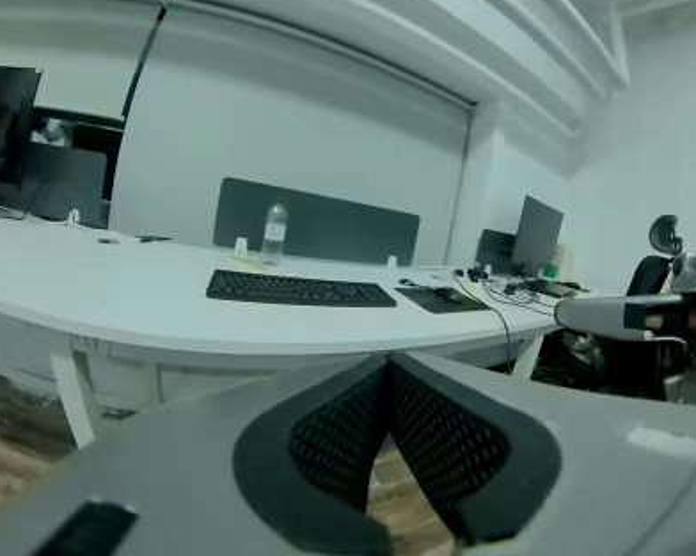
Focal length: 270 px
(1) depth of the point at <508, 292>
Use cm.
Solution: 97.3 cm.
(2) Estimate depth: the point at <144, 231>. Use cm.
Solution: Somewhere near 103.4 cm.
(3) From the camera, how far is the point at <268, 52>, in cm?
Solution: I'd say 93.9 cm.
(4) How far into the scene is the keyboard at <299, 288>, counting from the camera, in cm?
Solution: Estimated at 65.1 cm.
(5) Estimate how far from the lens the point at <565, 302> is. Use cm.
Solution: The point at <565, 302> sits about 18.6 cm away.
